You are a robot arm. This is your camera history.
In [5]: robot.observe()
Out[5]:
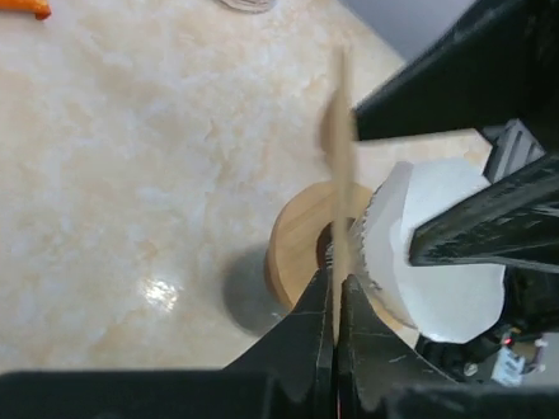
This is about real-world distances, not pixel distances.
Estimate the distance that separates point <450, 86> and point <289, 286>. 18.6 cm
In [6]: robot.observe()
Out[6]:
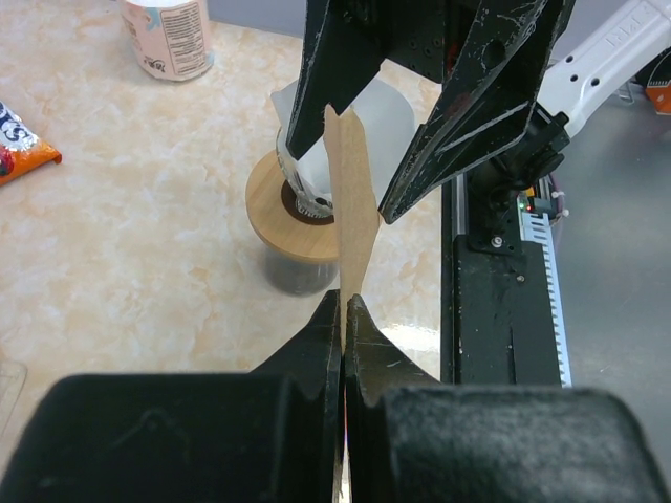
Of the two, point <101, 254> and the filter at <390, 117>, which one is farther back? point <101, 254>
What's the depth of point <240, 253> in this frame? 47.2 cm
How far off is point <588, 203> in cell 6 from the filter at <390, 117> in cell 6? 43.0 cm
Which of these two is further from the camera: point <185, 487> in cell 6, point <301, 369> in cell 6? point <301, 369> in cell 6
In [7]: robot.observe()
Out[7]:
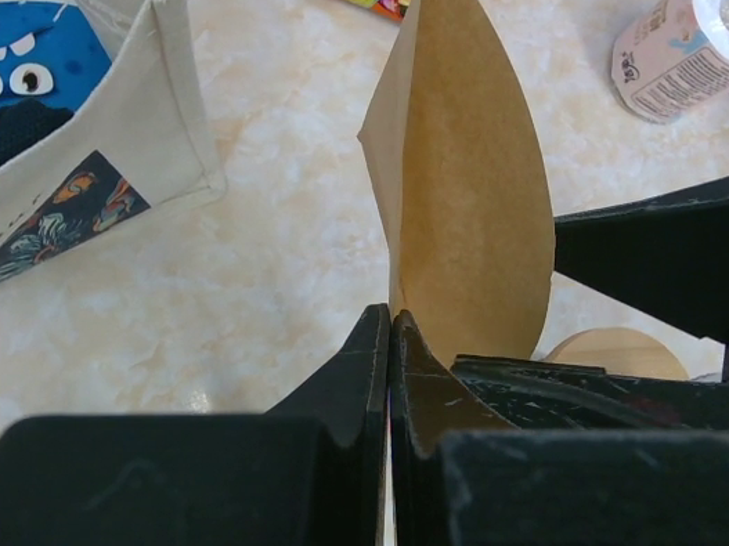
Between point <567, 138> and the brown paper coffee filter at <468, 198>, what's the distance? 42.6 cm
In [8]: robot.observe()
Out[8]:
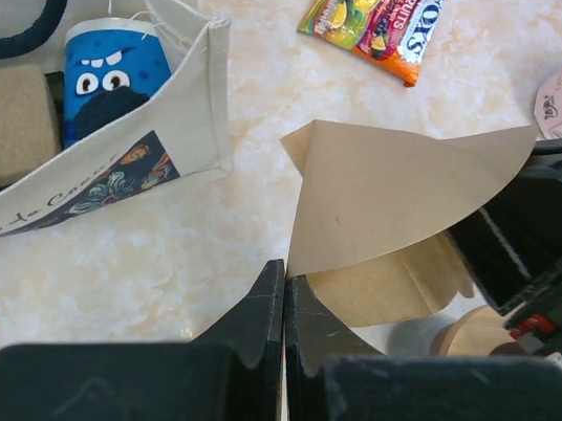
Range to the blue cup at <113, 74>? 34.0 cm
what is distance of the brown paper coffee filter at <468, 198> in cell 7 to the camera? 13.8 cm
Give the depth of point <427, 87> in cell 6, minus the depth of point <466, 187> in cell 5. 37.0 cm
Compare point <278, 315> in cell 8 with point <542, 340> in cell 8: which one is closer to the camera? point <278, 315> in cell 8
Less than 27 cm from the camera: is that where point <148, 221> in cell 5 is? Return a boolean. false
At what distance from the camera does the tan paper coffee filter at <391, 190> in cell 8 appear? 16.3 cm
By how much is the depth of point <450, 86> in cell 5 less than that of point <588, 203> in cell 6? 40.9 cm
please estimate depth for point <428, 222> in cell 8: 15.1 cm
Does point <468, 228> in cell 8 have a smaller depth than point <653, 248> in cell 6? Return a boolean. true
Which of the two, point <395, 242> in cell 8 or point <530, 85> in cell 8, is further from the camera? point <530, 85> in cell 8
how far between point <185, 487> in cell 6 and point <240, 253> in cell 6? 45.5 cm
